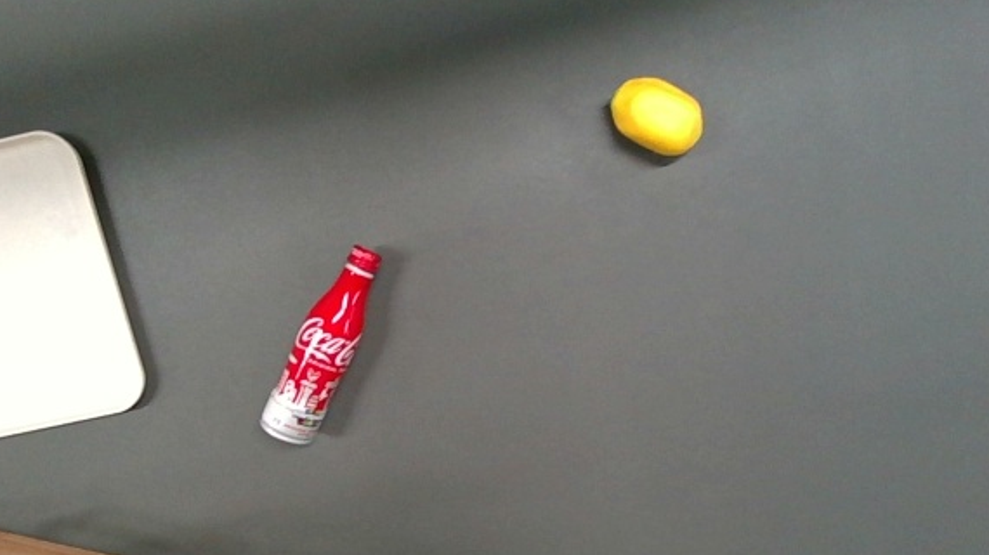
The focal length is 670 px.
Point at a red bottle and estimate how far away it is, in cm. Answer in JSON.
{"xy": [327, 339], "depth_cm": 60.1}
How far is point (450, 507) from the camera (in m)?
0.676
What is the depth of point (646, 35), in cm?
59.7
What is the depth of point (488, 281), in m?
0.637
